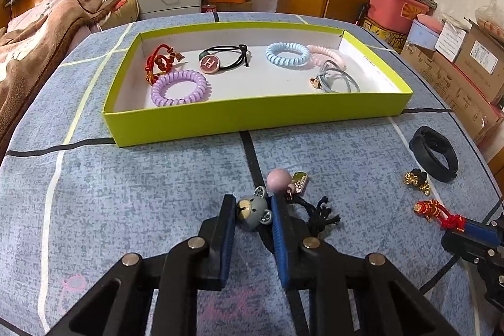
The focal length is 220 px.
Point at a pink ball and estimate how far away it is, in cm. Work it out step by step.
Location: (278, 178)
Edge pixels: (266, 180), (291, 180)
Span in the image = 291 - 266 = 25 px
Actual span ≈ 1.5 cm
Depth = focal length × actual span / span in the image = 220 × 1.5 / 25 = 13.2 cm
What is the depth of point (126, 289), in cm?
5.0
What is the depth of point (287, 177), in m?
0.131
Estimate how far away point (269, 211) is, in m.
0.110
